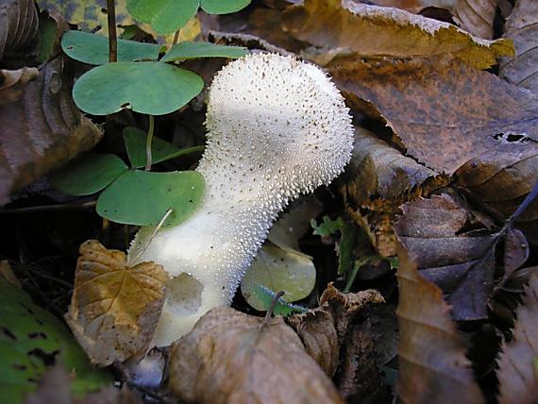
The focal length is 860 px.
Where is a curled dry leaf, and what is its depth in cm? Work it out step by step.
Pixel: (450, 254)
Endpoints: (414, 201), (486, 317)
Size in pixels = sqrt((486 - 414)**2 + (317 - 201)**2) = 137 px
Real size ~ 2.9 cm
Depth = focal length * real size / size in pixels = 860 * 2.9 / 137 = 18.2 cm
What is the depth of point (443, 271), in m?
0.181
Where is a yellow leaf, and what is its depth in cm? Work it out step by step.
Pixel: (114, 304)
Endpoints: (112, 250), (116, 360)
Size in pixels = sqrt((116 - 112)**2 + (360 - 250)**2) = 110 px
Real size ~ 2.2 cm
Depth = focal length * real size / size in pixels = 860 * 2.2 / 110 = 17.2 cm
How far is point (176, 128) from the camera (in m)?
0.234
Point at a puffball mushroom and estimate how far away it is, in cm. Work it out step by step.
Pixel: (248, 178)
Endpoints: (155, 343), (311, 65)
Size in pixels = sqrt((311 - 155)**2 + (343 - 65)**2) = 319 px
Real size ~ 7.1 cm
Depth = focal length * real size / size in pixels = 860 * 7.1 / 319 = 19.1 cm
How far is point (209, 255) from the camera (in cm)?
19.1
